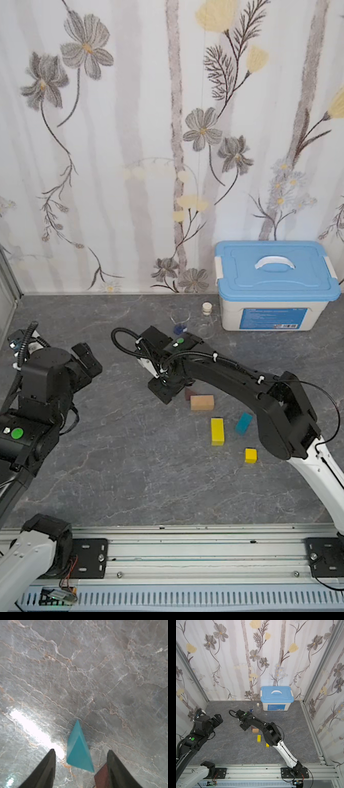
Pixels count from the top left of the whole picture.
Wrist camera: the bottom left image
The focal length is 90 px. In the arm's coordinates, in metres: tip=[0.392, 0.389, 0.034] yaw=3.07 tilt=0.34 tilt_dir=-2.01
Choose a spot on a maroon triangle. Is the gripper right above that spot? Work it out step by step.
Maroon triangle: at (101, 778)
Spot straight below the gripper: (78, 743)
Gap right in the picture ~ 0.028 m
Gap up in the picture ~ -0.042 m
Picture right, in the arm's axes = (cos(yaw), sin(yaw)) = (cos(3.07), sin(3.07)) = (-0.997, 0.072)
Picture up, in the arm's axes = (-sin(yaw), cos(yaw)) = (-0.072, -0.997)
Move = gap right * picture right + gap up * picture up = 0.028 * (-0.997, 0.072) + (-0.042) * (-0.072, -0.997) = (-0.025, 0.044) m
Target = tip + move = (0.392, 0.389) + (-0.025, 0.044) = (0.367, 0.433) m
Distance to move = sqrt((-0.025)**2 + 0.044**2) = 0.051 m
Lined up (within 0.02 m)? 0.051 >= 0.02, so no
